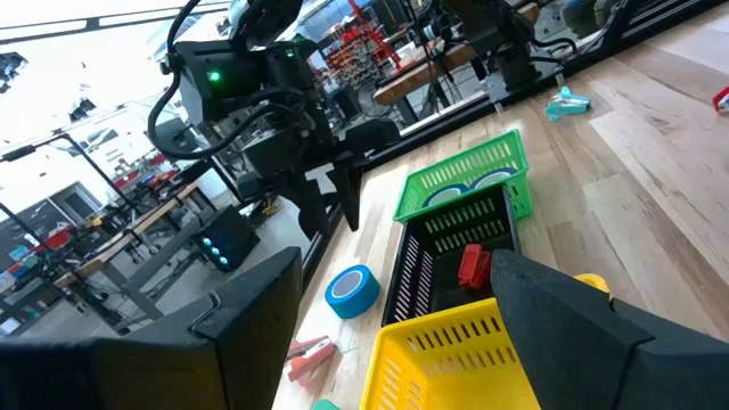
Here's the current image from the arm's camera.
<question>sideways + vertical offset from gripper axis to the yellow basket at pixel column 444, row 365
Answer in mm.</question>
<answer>right: 47, then down: 147</answer>
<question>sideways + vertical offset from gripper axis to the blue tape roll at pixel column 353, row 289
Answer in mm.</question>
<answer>left: 26, then down: 169</answer>
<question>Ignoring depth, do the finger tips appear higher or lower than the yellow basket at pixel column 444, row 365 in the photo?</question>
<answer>higher</answer>
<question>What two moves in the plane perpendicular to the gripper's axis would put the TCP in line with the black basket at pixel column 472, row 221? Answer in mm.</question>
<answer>right: 98, then down: 89</answer>
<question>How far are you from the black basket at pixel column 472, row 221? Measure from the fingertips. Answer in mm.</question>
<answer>292</answer>
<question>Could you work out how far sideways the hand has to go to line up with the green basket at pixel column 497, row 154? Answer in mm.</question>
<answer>right: 148</answer>
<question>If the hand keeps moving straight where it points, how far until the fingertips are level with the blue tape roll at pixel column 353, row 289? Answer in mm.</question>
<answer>257</answer>
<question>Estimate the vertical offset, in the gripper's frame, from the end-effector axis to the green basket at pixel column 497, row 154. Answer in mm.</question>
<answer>down: 37</answer>
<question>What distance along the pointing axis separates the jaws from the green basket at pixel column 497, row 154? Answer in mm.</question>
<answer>353</answer>
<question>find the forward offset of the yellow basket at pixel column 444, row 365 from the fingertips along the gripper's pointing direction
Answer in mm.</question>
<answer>121</answer>
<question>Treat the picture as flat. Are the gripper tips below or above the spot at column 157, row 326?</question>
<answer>above</answer>
